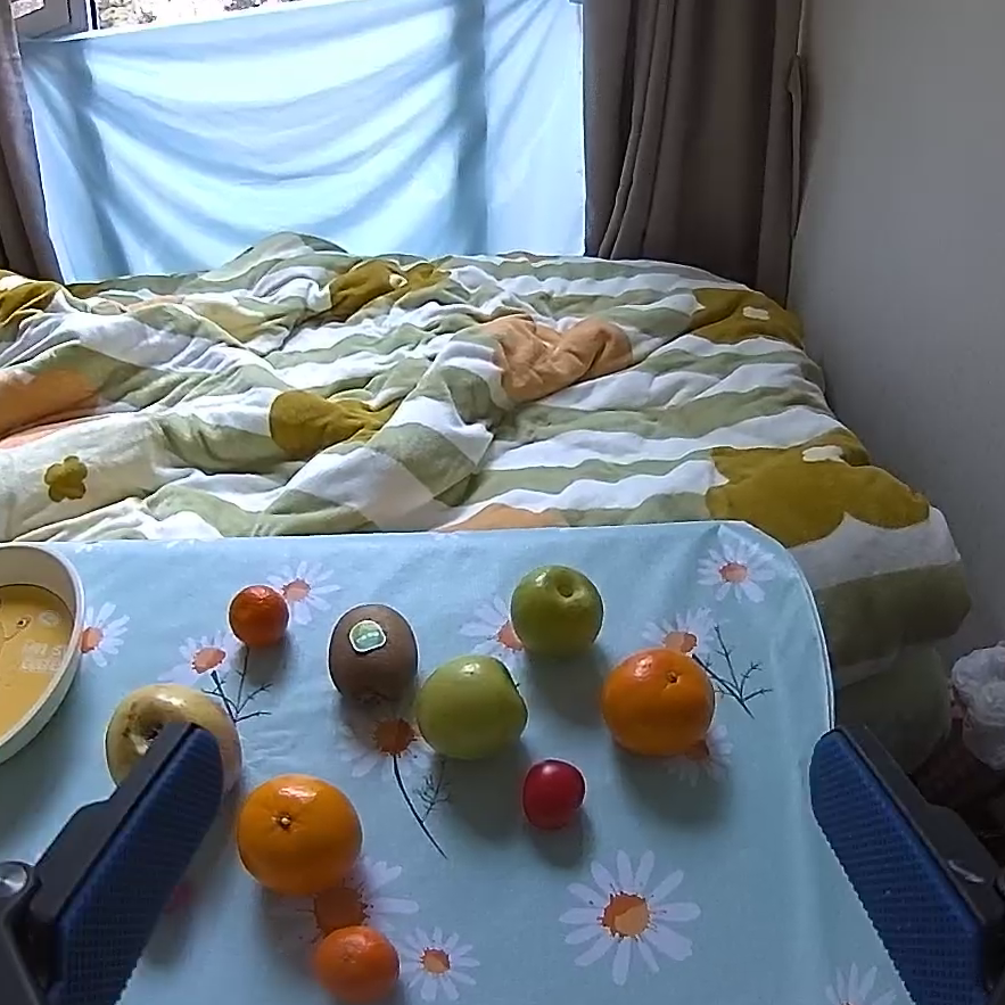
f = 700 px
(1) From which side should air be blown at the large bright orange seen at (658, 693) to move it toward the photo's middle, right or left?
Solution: right
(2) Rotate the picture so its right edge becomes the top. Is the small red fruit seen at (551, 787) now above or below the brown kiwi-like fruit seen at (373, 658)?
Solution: above
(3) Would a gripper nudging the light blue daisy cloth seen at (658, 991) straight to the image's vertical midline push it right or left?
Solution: left
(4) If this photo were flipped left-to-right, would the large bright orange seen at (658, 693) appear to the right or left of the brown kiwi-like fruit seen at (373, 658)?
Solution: left
